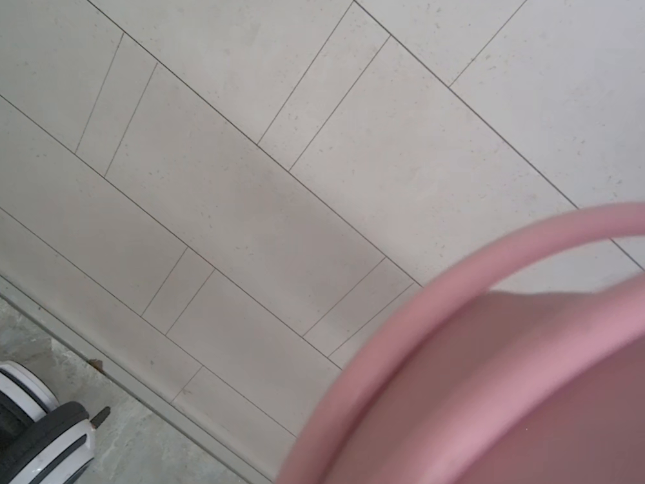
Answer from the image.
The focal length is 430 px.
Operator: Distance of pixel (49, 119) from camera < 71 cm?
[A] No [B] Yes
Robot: [B] Yes
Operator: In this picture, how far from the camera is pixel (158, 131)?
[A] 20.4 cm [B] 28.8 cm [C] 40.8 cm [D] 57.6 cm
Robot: [C] 40.8 cm
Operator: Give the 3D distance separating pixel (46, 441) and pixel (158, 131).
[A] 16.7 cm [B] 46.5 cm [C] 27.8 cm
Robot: [C] 27.8 cm
